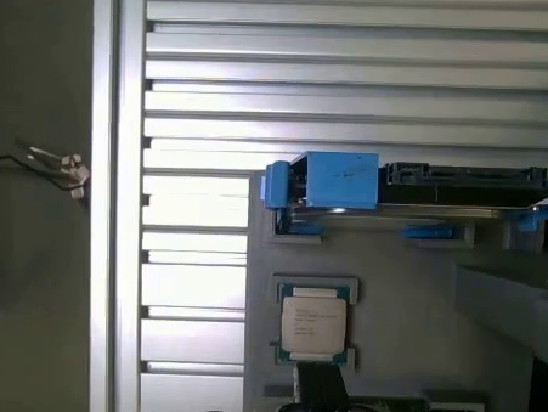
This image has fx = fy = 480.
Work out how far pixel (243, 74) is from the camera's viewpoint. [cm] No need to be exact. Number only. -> 34
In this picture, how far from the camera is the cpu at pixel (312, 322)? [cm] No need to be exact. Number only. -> 31
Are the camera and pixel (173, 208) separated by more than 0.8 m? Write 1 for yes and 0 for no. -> 0
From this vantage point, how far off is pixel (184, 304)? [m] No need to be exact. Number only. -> 0.34
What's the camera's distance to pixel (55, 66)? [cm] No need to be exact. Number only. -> 117
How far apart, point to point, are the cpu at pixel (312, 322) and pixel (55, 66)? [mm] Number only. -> 1102
